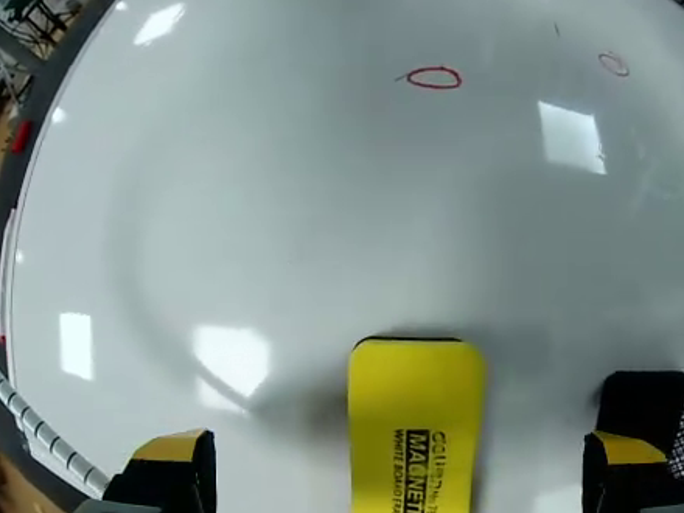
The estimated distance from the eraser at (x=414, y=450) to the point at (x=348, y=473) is 4.6 cm.
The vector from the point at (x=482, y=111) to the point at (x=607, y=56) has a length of 13.7 cm.
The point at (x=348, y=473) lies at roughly 12.6 cm from the camera.
